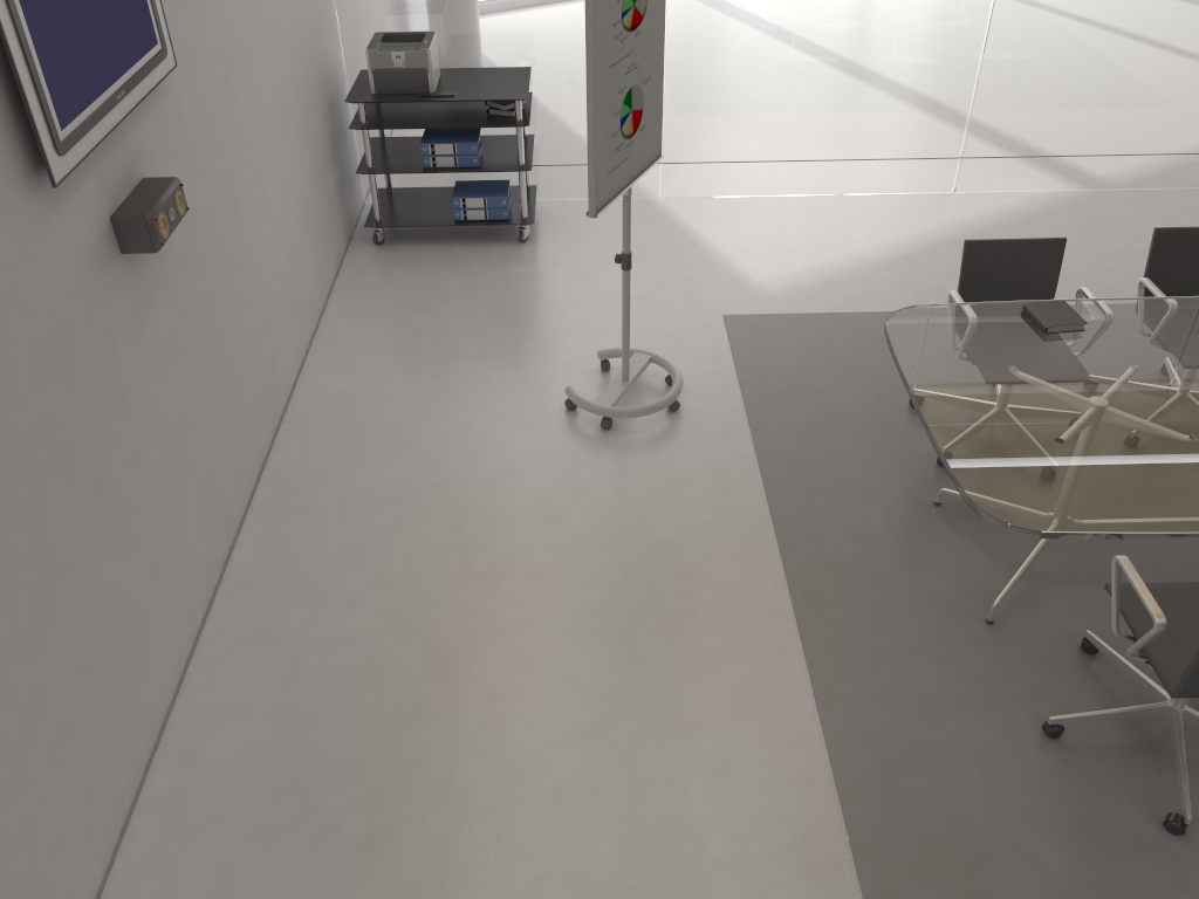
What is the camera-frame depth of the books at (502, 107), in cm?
583.5
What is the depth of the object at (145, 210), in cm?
317.9
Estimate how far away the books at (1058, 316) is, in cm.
387.7
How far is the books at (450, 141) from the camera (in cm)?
588.6
